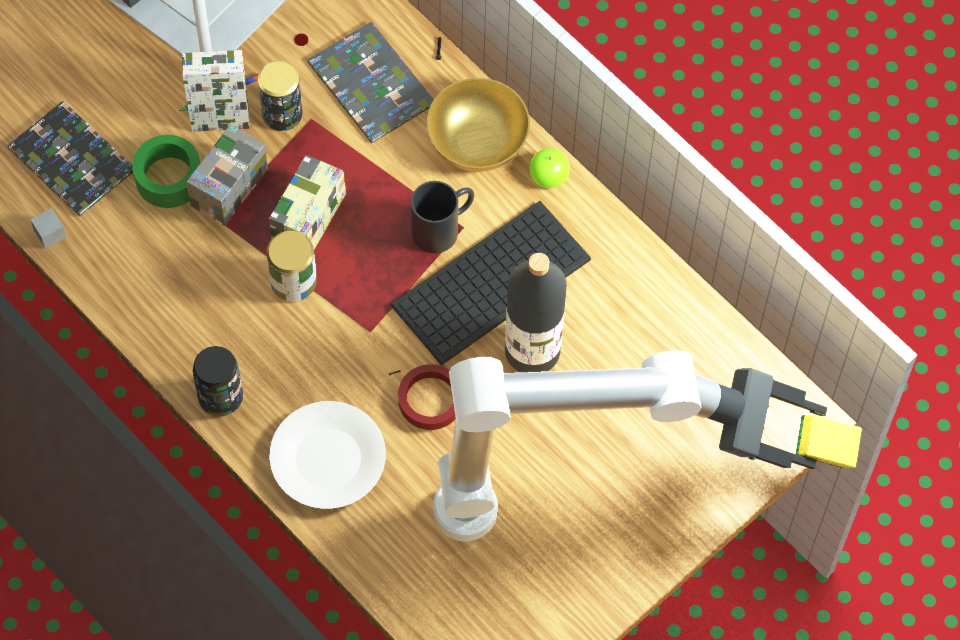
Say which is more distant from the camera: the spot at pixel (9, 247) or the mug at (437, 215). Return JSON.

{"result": "spot at pixel (9, 247)"}

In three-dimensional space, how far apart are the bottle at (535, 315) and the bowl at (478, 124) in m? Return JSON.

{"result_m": 0.50}

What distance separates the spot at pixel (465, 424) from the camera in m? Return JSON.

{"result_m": 3.74}

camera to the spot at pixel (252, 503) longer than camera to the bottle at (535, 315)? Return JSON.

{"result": true}

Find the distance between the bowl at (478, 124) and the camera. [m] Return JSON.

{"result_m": 4.44}

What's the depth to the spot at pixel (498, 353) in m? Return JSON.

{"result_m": 4.27}

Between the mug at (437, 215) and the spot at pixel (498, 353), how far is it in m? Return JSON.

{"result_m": 0.26}

